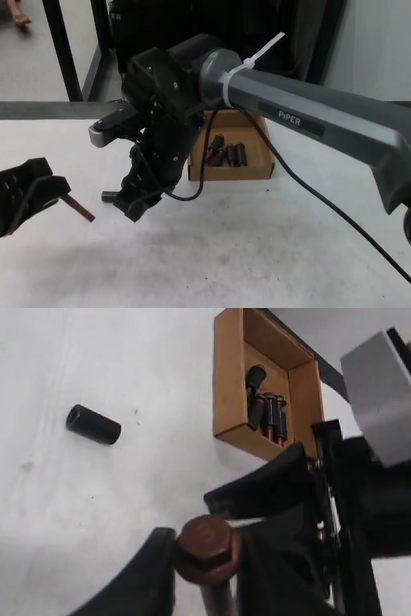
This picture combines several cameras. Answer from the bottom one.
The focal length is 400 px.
How much extra depth does the box located at (228, 373) have over the bolt located at (215, 599)? Tell me briefly. Something like 271mm.
What's the range from the camera to the surface at (336, 494)? Tell me briefly. Estimated at 196mm.
Work out how far the surface at (115, 491) is from the camera's viewpoint. Answer in a sentence. Its depth is about 287mm.
The surface at (264, 535) is less than 100mm from camera, true? Return a boolean. False
camera distance: the surface at (2, 369) less than the surface at (20, 603)? Return a boolean. False
